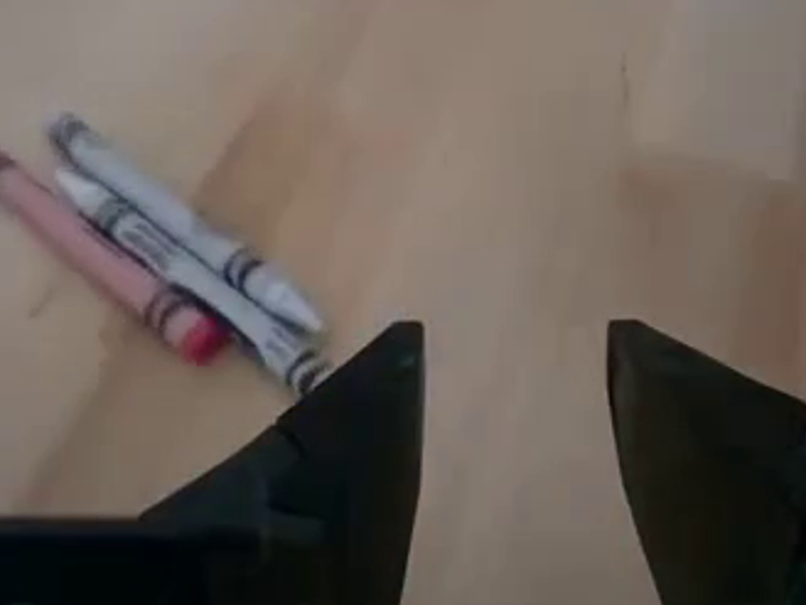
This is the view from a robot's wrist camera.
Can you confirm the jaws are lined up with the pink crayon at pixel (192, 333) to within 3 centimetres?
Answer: no
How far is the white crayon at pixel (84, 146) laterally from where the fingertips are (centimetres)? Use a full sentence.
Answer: The TCP must translate sideways to align with the white crayon at pixel (84, 146), by 10.2 centimetres to the left.
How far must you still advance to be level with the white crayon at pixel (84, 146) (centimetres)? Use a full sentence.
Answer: To be level with the white crayon at pixel (84, 146), the gripper must still advance 9.2 centimetres.
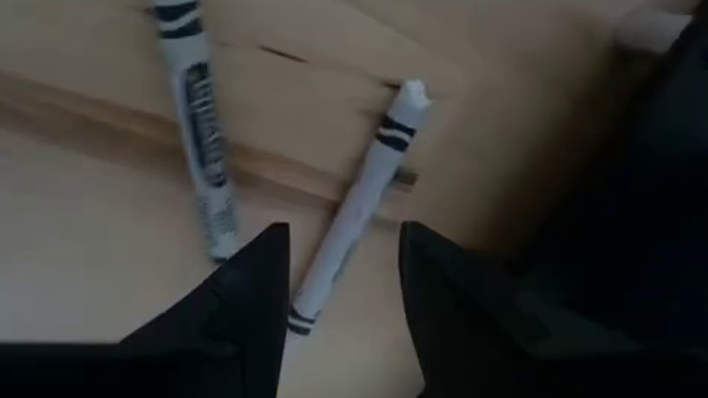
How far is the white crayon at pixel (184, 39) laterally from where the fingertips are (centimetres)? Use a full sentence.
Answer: The TCP must translate sideways to align with the white crayon at pixel (184, 39), by 3.5 centimetres to the left.
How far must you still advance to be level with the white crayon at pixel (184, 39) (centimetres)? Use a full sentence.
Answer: To be level with the white crayon at pixel (184, 39), the gripper must still advance 0.6 centimetres.
